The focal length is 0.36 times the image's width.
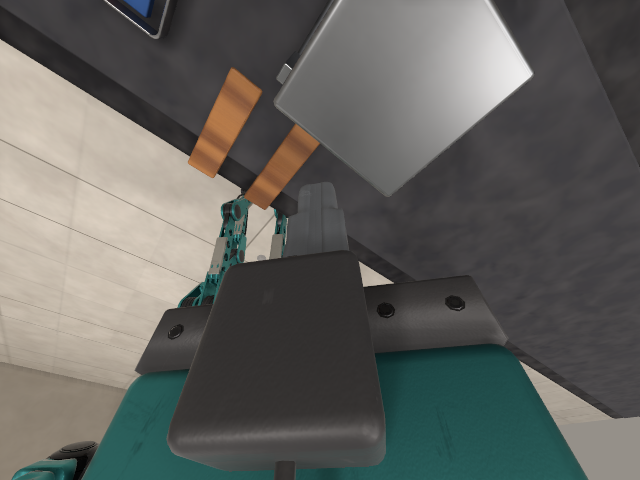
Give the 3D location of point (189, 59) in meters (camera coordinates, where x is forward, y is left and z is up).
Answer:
(0.279, 0.144, 0.200)

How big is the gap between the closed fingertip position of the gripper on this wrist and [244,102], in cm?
22.3

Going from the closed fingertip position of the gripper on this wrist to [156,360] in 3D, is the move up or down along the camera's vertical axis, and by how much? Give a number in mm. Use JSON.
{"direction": "down", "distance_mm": 56}

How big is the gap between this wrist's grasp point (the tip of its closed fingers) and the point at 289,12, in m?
0.223

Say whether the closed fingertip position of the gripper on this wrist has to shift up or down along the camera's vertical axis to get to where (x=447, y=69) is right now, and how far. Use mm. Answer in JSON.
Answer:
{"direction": "up", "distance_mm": 72}

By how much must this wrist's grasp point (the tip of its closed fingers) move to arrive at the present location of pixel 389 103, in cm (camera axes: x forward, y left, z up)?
(-0.2, -4.3, 6.0)

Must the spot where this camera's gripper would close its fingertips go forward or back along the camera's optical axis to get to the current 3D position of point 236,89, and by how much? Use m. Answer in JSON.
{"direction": "forward", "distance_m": 0.137}

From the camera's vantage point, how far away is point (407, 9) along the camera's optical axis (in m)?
0.125

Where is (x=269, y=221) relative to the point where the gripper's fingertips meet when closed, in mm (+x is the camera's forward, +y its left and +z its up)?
(1434, 318, 93)

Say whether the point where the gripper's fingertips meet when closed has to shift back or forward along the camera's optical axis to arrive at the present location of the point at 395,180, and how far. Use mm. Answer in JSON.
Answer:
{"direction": "forward", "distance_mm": 33}

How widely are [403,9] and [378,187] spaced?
0.333ft

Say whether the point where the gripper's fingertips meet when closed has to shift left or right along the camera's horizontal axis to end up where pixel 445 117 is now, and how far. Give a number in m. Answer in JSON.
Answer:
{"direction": "right", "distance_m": 0.079}

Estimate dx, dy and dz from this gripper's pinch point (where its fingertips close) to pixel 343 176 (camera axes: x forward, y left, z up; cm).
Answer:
(21.2, -3.4, 7.0)

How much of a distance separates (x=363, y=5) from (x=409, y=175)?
102 millimetres

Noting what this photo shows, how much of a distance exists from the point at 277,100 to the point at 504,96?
0.135m

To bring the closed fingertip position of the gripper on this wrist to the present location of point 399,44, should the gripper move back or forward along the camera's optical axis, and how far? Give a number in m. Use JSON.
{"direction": "back", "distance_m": 0.022}

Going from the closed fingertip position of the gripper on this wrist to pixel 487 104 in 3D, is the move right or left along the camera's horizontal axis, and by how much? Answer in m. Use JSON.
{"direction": "right", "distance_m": 0.101}

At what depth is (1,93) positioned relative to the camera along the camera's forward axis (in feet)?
3.758

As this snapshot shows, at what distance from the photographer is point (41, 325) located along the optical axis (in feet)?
9.036

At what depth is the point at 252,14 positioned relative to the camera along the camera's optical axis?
0.251 meters
